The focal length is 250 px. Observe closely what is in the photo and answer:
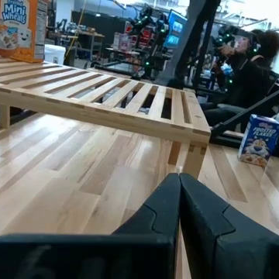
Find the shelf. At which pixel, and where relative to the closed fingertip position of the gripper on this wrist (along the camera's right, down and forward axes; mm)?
(87, 86), offset (-91, -96, 258)

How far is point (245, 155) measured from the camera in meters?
0.648

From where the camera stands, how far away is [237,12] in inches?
165.49

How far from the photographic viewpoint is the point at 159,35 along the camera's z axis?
1960 millimetres

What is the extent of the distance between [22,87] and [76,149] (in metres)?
0.271

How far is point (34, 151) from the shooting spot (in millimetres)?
514

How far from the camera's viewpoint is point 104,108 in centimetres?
27.1

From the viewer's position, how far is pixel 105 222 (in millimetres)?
357

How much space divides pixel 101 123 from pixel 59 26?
4.882 m

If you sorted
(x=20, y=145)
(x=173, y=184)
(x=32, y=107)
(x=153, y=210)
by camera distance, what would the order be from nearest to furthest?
(x=153, y=210) < (x=173, y=184) < (x=32, y=107) < (x=20, y=145)

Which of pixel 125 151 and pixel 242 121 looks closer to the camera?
pixel 125 151

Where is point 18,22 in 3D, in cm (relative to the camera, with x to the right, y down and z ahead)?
(-20.4, -19.8, 43.8)

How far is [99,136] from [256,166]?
415mm

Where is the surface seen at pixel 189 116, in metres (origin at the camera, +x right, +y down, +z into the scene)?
(0.063, -0.029, 0.310)

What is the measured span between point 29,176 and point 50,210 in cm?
9.9

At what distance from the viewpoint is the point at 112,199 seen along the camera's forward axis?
1.340ft

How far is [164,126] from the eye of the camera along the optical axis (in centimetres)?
26.7

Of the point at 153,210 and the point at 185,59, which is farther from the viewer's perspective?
the point at 185,59
